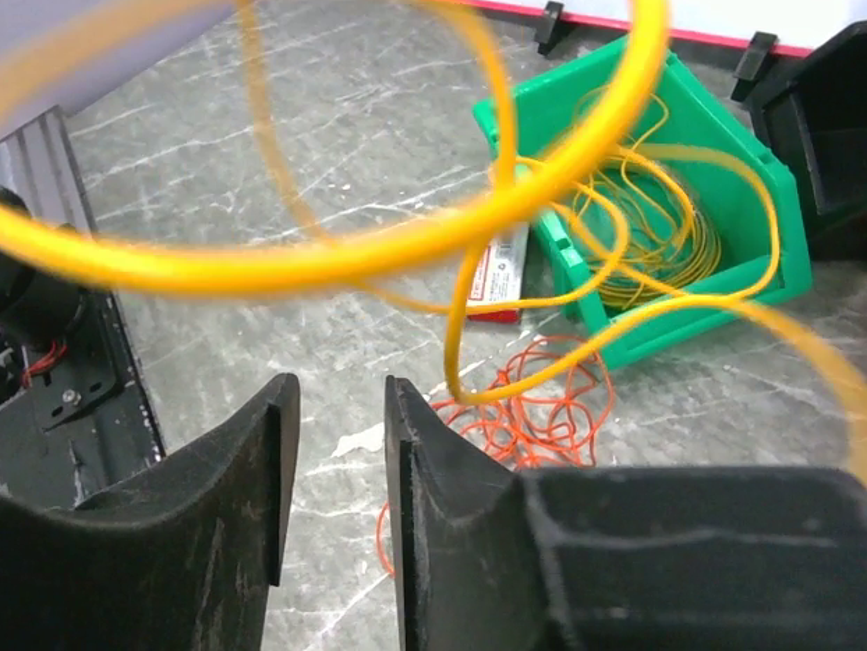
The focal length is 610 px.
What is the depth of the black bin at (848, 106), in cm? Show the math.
Physical size ≈ 12.9 cm
Edges: (846, 29), (846, 258)
Size in the image = 258 − 29 = 229 px
Depth = focal length × physical size ÷ size in the image = 610 × 12.9 ÷ 229 = 34.4 cm
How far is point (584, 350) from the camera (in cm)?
33.9
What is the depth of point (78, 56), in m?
0.645
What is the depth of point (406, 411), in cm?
11.0
